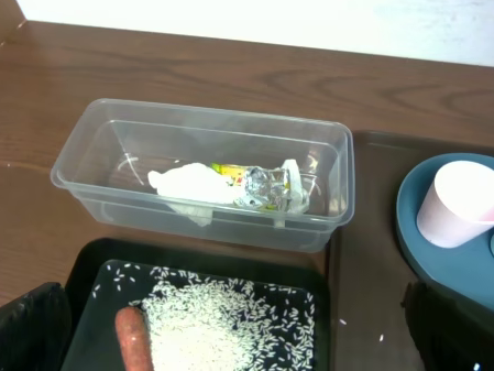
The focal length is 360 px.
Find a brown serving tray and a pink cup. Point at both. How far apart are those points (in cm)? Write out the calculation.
Brown serving tray: pixel (370, 273), depth: about 40.3 cm
Pink cup: pixel (470, 198), depth: about 38.0 cm
Offset in the image plane: about 13.1 cm
Depth offset = 40.3 - 38.0 = 2.3 cm
Straight-line distance = sqrt(offset in the image plane^2 + depth offset^2) = sqrt(13.1^2 + 2.3^2) = 13.3 cm
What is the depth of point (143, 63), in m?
0.638
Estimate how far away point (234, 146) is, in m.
0.463
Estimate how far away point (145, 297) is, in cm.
39.1
